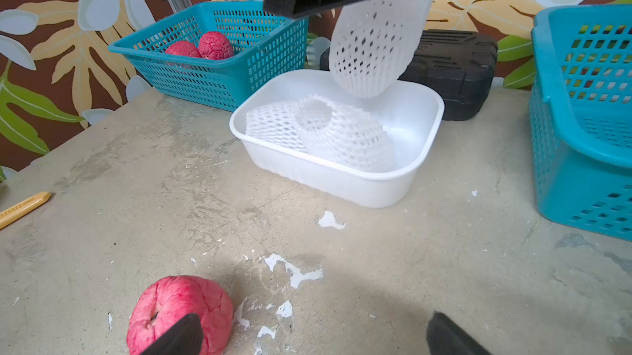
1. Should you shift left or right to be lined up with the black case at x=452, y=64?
Right.
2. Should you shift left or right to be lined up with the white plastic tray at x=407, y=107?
Right.
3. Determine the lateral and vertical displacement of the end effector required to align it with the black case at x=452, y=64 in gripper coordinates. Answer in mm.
The in-plane displacement from the gripper axis to the black case at x=452, y=64 amounts to 178 millimeters right and 87 millimeters up.
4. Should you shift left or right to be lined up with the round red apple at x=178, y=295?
Left.
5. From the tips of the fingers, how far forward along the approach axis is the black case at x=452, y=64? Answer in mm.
284 millimeters from the fingertips.
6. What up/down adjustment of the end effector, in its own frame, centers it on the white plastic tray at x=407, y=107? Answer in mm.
Move 40 millimeters up.
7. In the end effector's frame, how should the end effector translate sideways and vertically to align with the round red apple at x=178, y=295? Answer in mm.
Move the gripper 98 millimeters left and 52 millimeters down.
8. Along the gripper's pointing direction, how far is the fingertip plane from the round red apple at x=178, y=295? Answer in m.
0.059 meters or so.
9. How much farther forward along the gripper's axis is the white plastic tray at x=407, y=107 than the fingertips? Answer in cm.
Looks like 26.2 centimeters.
